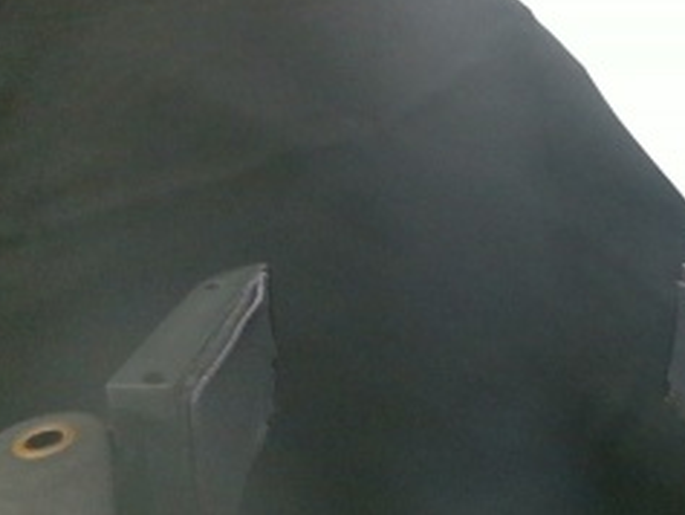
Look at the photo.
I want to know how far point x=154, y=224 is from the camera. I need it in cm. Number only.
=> 21.0
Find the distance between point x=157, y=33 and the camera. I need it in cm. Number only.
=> 24.0
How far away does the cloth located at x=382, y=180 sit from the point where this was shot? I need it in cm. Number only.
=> 19.1
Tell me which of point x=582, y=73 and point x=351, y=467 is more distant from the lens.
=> point x=582, y=73
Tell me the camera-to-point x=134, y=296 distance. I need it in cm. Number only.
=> 20.2
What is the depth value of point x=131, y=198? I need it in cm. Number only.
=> 21.6
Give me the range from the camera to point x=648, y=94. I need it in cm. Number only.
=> 17.9
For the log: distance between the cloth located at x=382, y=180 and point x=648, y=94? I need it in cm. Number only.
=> 8.4
